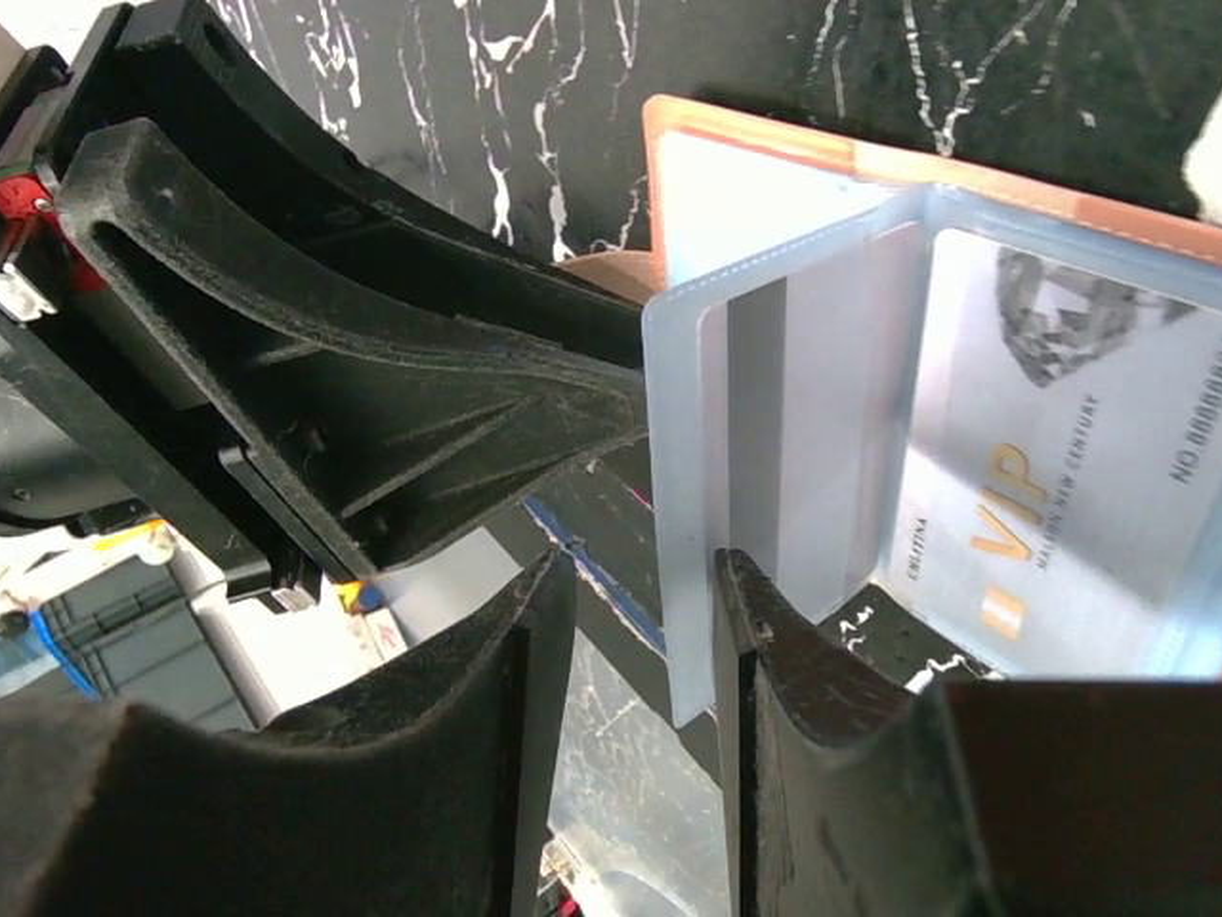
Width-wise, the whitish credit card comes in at 5 cm.
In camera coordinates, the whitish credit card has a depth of 13 cm.
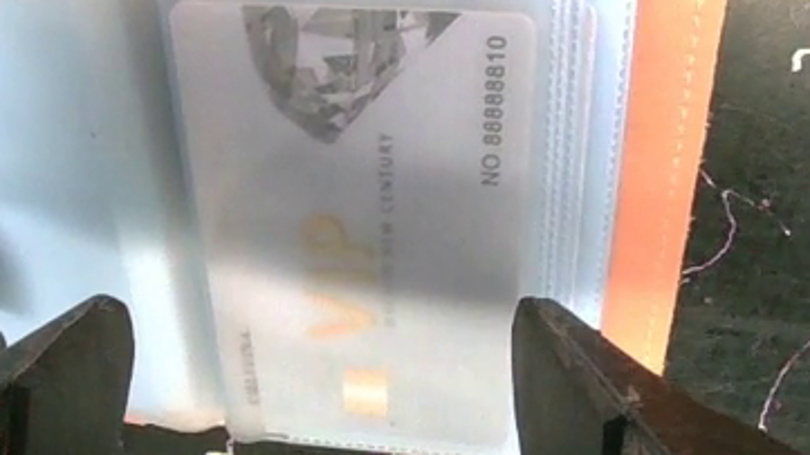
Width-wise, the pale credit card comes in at 5 cm.
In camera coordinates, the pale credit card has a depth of 15 cm.
